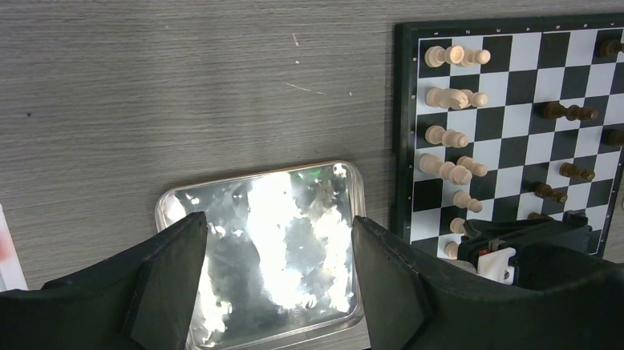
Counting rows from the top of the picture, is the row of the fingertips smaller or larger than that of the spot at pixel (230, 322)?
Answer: The row number is smaller for the fingertips.
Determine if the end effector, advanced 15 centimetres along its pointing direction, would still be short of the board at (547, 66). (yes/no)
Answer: yes
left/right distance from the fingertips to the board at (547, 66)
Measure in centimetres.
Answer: 25.6 centimetres right, approximately.
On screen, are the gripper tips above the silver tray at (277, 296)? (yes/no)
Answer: Yes.
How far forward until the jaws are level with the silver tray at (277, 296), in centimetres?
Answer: Close to 5.0 centimetres.
